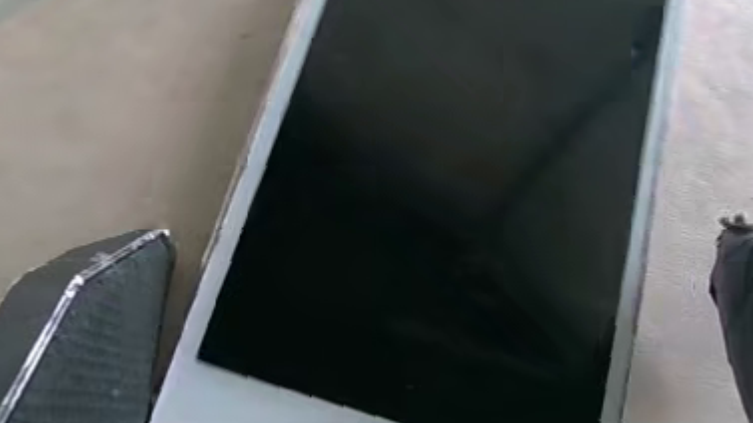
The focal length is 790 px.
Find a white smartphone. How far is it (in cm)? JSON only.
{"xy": [396, 382], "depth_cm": 9.3}
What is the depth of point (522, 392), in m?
0.095
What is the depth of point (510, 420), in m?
0.093
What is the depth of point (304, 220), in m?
0.099
